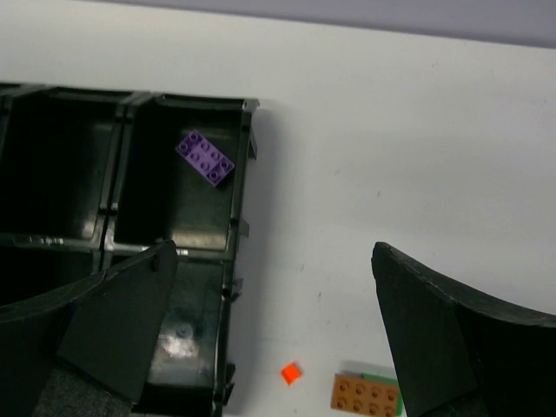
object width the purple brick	0.033 meters
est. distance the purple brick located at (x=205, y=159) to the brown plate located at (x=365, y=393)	0.293 meters
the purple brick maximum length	0.064 meters
